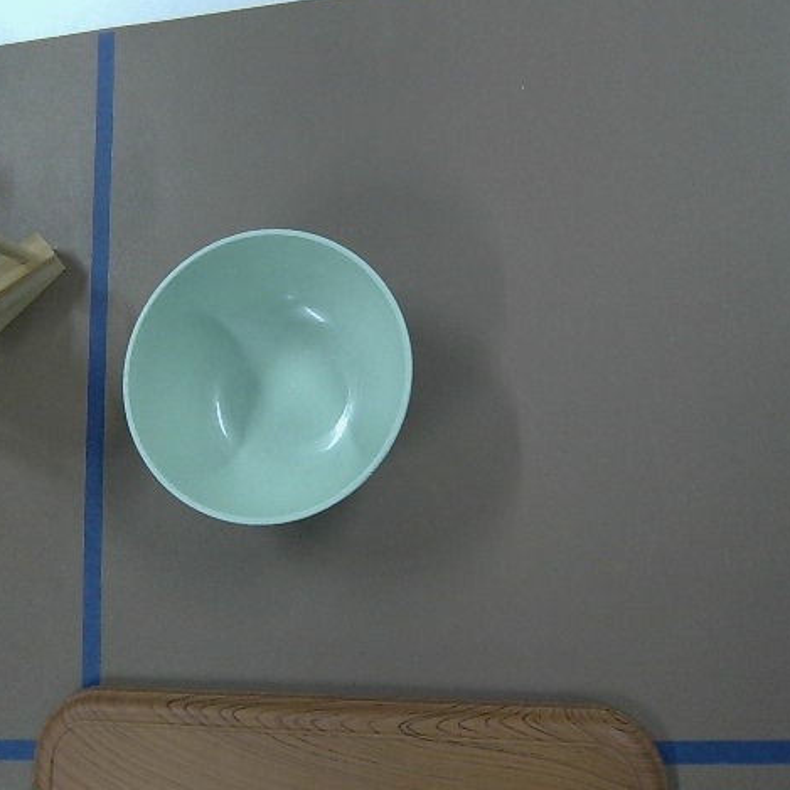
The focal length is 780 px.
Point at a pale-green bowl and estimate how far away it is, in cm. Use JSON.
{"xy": [266, 376], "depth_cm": 40.4}
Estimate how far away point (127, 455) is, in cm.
41.6
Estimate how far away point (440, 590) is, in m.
0.379
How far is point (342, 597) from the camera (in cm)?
38.6
